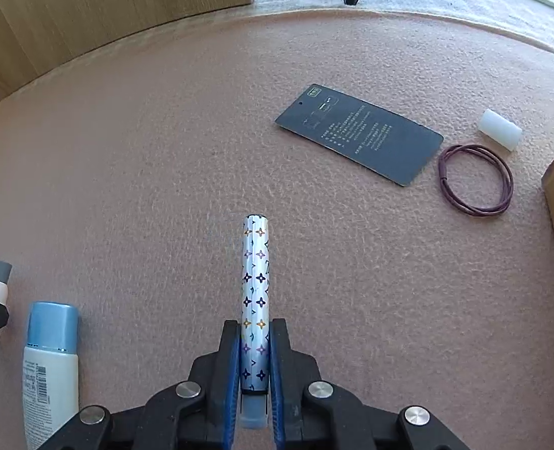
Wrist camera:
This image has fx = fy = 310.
does the camera sit more than 7.5cm from the point at (348,261)
yes
From this vantage point, how far off is the point at (143,72)? Reply in plain English.
From the lens, the point at (143,72) is about 26.9cm away.
Let me know the depth of the point at (38,287). Reply in plain English.
The camera sees the point at (38,287) at a depth of 18.2cm.
hey which is further back, the point at (293,111) or the point at (351,388)
Reply in plain English.
Ranking the point at (293,111) and the point at (351,388) by depth, the farther comes out as the point at (293,111).
Of the two, the point at (11,175) and the point at (321,136), which one is farther back? Reply in plain English.
Of the two, the point at (11,175) and the point at (321,136), the farther is the point at (11,175).
